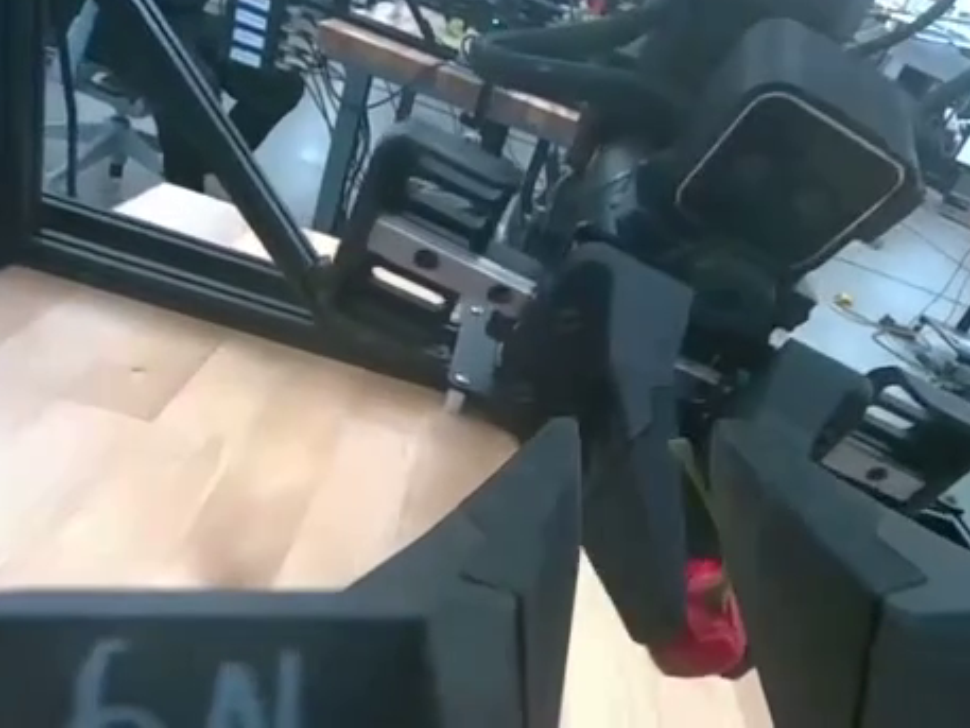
[request] In your own frame, how far and which ways do you need to move to touch the red fruit @ (699, 614)? Report lengths in metres.
[reply] right: 0.014 metres, down: 0.038 metres, forward: 0.008 metres
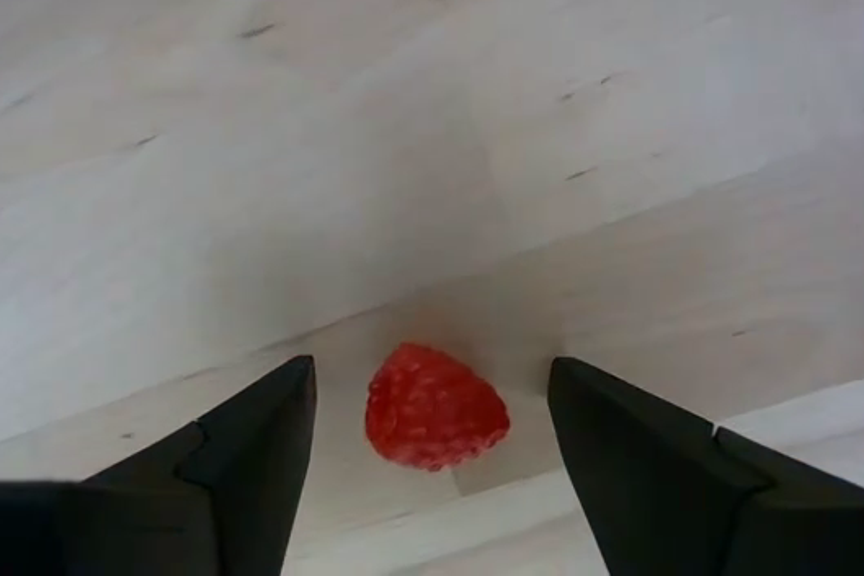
[request] In your own frame, how far and which ways do you need to move to touch the bright red strawberry? Report lengths in metres.
[reply] right: 0.002 metres, down: 0.000 metres, back: 0.010 metres
